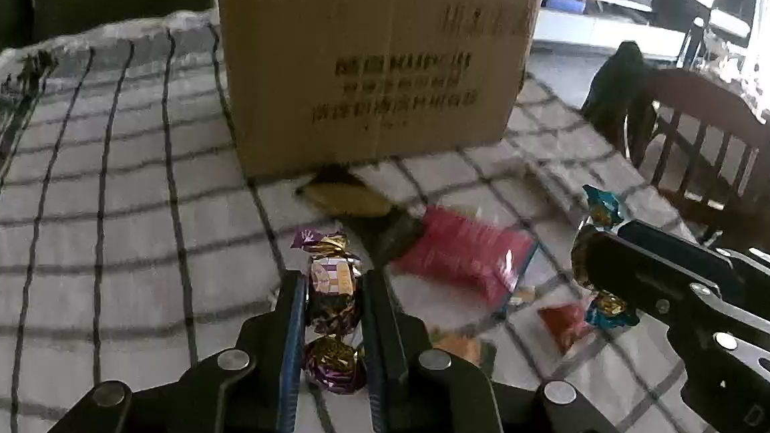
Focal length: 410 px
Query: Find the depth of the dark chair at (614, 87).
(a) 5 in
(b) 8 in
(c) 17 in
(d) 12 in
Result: c
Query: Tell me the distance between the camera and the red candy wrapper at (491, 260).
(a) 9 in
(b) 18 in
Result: a
